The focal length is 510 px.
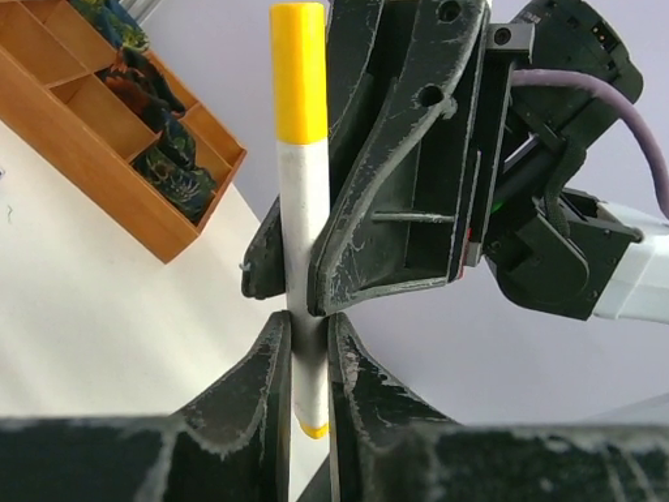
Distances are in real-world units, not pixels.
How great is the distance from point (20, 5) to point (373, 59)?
429 mm

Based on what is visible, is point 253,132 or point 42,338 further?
point 253,132

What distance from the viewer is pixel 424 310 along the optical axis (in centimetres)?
72.8

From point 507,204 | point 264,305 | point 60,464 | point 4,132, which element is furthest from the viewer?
point 264,305

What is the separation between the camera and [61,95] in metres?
0.457

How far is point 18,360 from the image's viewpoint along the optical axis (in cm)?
30.1

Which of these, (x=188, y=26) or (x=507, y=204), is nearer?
(x=507, y=204)

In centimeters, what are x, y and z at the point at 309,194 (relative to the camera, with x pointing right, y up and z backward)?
(-0.6, 1.4, -12.7)

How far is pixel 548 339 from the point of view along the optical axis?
686 mm

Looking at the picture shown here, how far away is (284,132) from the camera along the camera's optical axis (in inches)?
4.78

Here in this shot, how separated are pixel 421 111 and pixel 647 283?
202mm

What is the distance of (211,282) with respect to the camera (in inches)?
20.56

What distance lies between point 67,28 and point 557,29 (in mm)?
494

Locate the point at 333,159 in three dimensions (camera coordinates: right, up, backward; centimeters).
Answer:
(0.0, 2.8, -15.8)

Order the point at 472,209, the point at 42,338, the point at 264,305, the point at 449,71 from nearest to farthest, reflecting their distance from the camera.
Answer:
the point at 449,71, the point at 472,209, the point at 42,338, the point at 264,305

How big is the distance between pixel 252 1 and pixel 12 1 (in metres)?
0.374

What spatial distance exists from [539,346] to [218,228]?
45.1 cm

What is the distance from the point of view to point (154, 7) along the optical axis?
78.9cm

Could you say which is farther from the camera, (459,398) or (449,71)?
(459,398)

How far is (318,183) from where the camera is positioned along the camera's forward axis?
0.128 metres

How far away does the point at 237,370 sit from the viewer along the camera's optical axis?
99mm

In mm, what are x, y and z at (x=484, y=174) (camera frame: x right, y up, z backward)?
(56, 29, -193)

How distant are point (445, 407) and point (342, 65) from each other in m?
0.654
